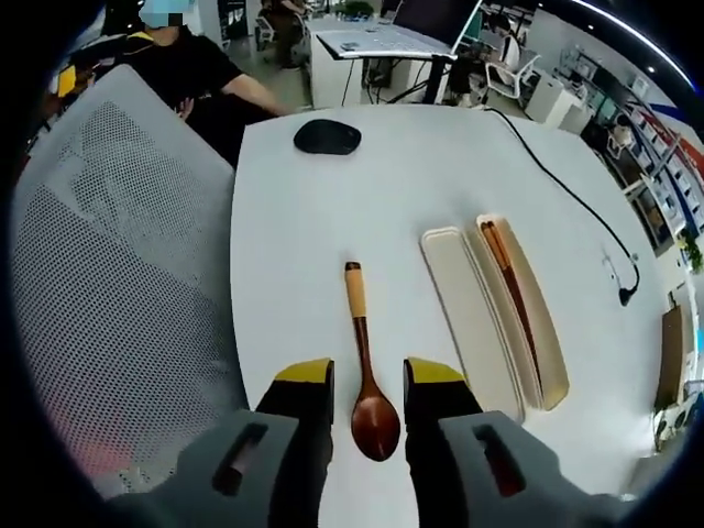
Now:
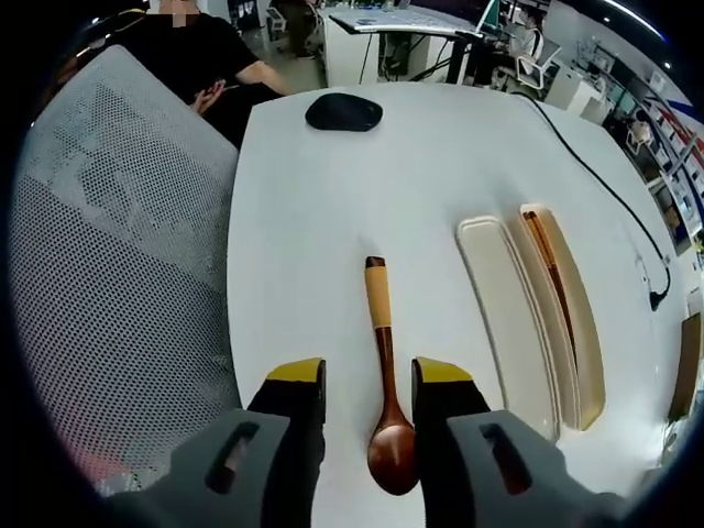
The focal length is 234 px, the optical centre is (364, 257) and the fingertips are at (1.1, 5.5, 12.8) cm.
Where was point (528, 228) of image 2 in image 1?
[483, 236]
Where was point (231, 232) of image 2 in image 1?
[232, 246]
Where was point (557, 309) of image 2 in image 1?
[511, 306]
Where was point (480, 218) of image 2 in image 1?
[442, 229]
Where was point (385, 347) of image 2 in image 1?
[361, 333]
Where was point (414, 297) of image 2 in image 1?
[385, 294]
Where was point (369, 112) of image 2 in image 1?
[349, 137]
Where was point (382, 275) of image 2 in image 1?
[358, 276]
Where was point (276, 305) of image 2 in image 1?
[272, 305]
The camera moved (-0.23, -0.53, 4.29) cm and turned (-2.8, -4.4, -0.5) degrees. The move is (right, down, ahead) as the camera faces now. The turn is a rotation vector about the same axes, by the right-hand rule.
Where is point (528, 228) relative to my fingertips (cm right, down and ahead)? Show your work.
Match in image 1: (483, 236)
Lens distortion: too large to triangulate
Estimated depth ≈ 18.3 cm
Right of the camera ≈ 15.7 cm
Down from the camera ≈ -2.8 cm
From the fingertips = (right, down, depth) − fingertips = (15.7, -2.8, 18.3) − (1.1, 5.5, 12.8) = (14.6, -8.3, 5.5) cm
Would closing now pinch that exact spot? no
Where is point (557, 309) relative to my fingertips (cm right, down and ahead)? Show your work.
Match in image 1: (511, 306)
Lens distortion: too large to triangulate
Estimated depth ≈ 15.3 cm
Right of the camera ≈ 17.3 cm
Down from the camera ≈ 4.7 cm
From the fingertips = (right, down, depth) − fingertips = (17.3, 4.7, 15.3) − (1.1, 5.5, 12.8) = (16.2, -0.8, 2.5) cm
Would closing now pinch that exact spot? no
